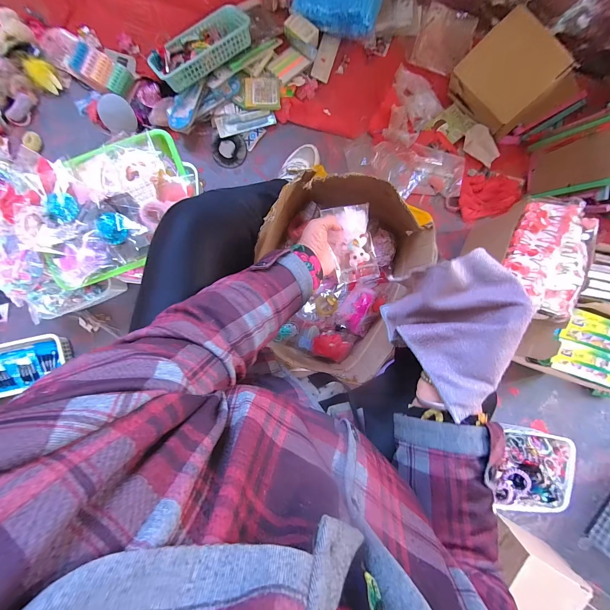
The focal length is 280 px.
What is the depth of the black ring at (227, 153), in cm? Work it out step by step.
Edge pixels: (212, 151), (247, 151)
Real span ≈ 9.8 cm
Apparent span = 247 - 212 = 35 px
Depth = focal length × real span / apparent span = 280 × 9.8 / 35 = 78.4 cm
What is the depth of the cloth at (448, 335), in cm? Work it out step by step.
Edge pixels: (387, 303), (477, 414)
Real span ≈ 16.1 cm
Apparent span = √((477 - 387)² + (414 - 303)²) = 143 px
Depth = focal length × real span / apparent span = 280 × 16.1 / 143 = 31.5 cm
